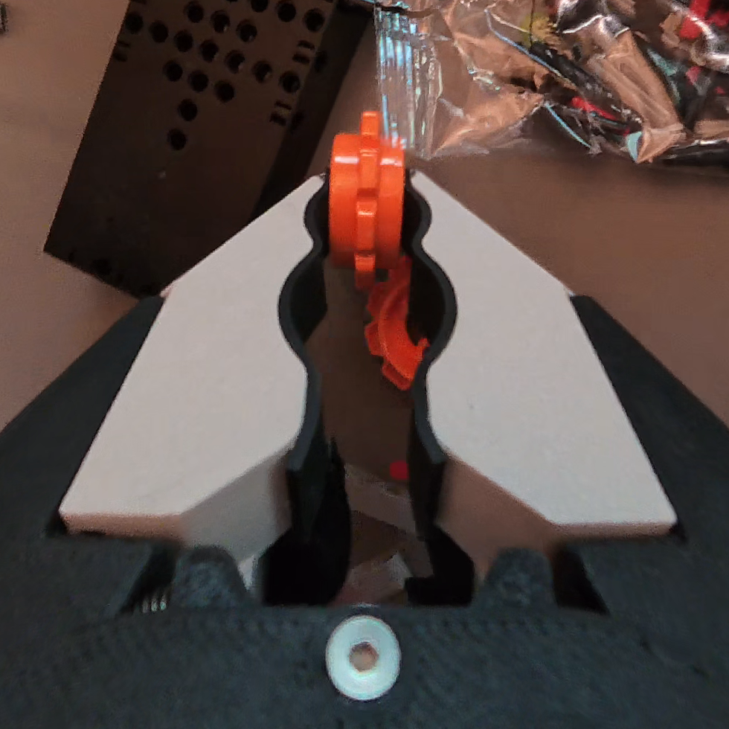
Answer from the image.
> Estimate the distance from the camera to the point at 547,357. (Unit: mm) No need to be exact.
85
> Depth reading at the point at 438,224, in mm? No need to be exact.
108
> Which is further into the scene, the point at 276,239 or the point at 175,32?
point at 175,32
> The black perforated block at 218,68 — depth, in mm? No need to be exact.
141
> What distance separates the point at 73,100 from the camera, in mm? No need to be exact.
180
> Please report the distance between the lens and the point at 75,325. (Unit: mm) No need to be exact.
197
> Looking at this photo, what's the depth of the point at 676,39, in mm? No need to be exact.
126
